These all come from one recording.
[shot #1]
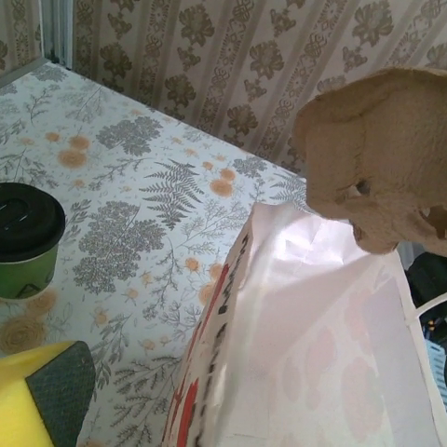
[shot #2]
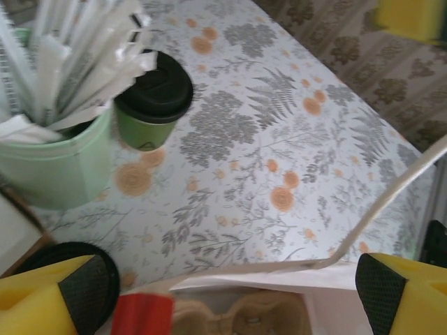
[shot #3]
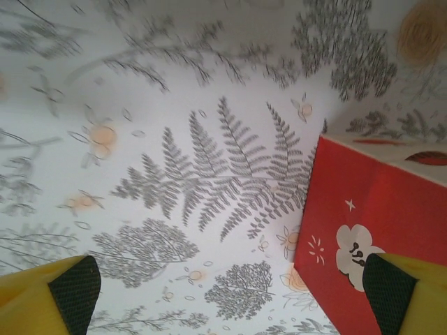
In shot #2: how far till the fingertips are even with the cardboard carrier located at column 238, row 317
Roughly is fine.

128 mm.

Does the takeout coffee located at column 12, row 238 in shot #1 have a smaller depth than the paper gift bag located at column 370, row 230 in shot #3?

No.

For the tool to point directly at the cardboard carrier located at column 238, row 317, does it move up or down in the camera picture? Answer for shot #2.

Down.

